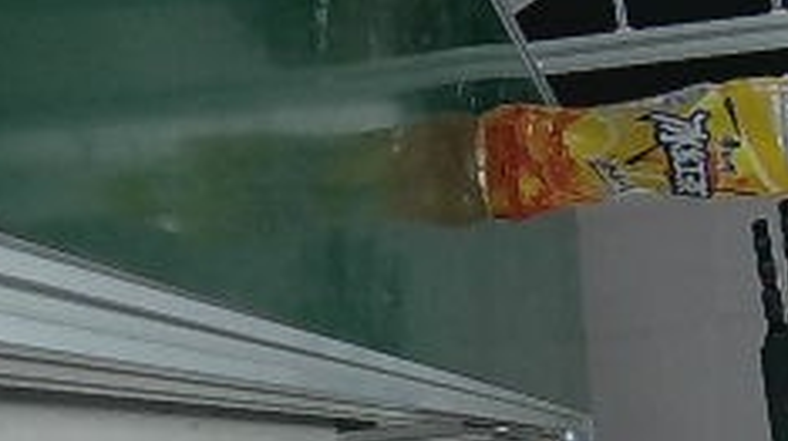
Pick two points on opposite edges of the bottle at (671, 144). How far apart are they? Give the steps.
Real span: about 6.3 cm
Edges: (668, 96), (676, 196)
Apparent span = sqrt((676 - 668)^2 + (196 - 96)^2) = 100 px
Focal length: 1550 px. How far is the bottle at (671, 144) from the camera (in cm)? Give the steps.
Distance = focal length * real span / apparent span = 1550 * 6.3 / 100 = 97.7 cm
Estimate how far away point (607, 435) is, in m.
1.699
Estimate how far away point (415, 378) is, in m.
0.664
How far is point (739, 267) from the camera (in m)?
1.680
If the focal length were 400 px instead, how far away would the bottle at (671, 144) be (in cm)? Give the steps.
Distance = focal length * real span / apparent span = 400 * 6.3 / 100 = 25.2 cm
